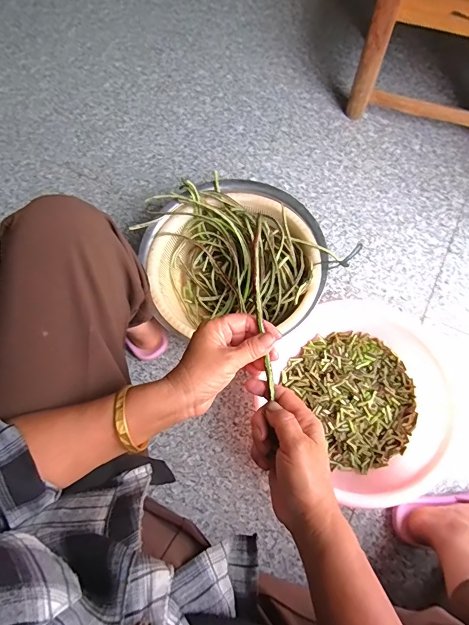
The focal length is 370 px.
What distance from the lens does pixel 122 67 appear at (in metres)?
1.021

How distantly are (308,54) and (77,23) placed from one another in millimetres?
685

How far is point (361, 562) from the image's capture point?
27.3 cm

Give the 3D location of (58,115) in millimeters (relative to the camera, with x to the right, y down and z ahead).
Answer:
(-463, -518, 969)

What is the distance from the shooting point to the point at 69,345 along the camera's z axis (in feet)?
1.117

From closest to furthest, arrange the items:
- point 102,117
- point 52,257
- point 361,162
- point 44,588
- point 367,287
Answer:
point 44,588 < point 52,257 < point 367,287 < point 361,162 < point 102,117

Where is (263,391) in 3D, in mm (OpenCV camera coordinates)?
(29, 78, 366)

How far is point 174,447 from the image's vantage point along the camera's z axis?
26.95 inches

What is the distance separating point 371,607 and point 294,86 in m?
1.063

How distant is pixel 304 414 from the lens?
0.343 m

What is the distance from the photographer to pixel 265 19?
1.048 metres

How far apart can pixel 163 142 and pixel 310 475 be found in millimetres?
869

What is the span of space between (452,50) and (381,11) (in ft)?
1.391

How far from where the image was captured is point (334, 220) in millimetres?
829

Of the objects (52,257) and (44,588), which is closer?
(44,588)

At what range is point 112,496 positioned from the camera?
33.2 cm

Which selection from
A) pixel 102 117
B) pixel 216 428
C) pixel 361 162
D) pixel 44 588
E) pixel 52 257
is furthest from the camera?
pixel 102 117

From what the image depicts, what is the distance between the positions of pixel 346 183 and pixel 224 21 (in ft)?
2.124

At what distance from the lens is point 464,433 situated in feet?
2.199

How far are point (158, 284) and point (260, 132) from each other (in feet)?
1.641

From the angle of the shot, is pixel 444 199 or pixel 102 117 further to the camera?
pixel 102 117

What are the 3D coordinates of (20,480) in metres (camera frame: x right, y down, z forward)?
(-0.168, 0.132, 0.290)

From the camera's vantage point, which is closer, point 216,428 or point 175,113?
point 216,428
